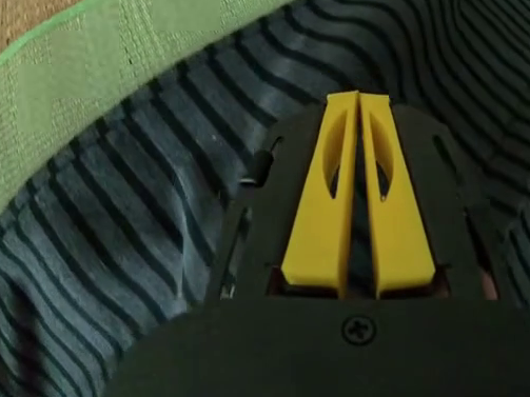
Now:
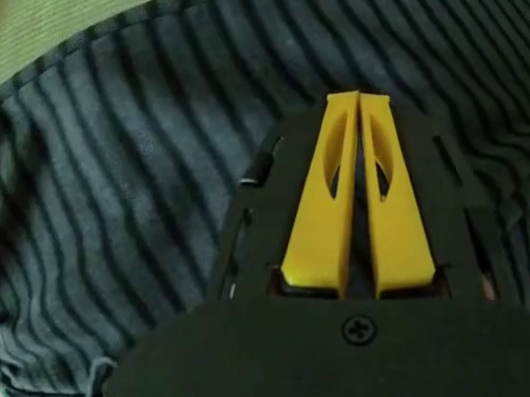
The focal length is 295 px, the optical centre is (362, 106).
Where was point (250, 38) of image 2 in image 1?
[184, 158]
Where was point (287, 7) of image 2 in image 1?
[213, 112]
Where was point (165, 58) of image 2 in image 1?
[109, 200]
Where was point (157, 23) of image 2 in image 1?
[89, 163]
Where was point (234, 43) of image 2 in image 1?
[170, 168]
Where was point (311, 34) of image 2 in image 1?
[245, 137]
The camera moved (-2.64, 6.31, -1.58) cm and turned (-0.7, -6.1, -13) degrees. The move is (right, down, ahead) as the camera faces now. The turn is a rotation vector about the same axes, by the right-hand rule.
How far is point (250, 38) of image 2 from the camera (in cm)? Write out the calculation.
Match in image 1: (184, 158)
Lens distortion: too large to triangulate
Estimated depth: about 22.6 cm
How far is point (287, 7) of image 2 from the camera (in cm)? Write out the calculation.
Match in image 1: (213, 112)
Lens distortion: too large to triangulate
Estimated depth: about 24.1 cm
